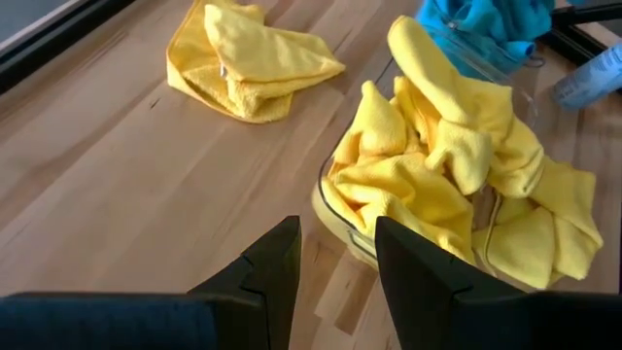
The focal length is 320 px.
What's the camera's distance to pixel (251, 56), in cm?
Approx. 36.2cm.

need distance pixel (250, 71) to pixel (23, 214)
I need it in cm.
Approx. 24.7cm.

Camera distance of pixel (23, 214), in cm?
Approx. 26.7cm.

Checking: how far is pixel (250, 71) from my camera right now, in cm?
Approx. 35.0cm.

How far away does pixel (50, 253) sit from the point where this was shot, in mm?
Approx. 262mm.

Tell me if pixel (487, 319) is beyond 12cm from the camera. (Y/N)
N.

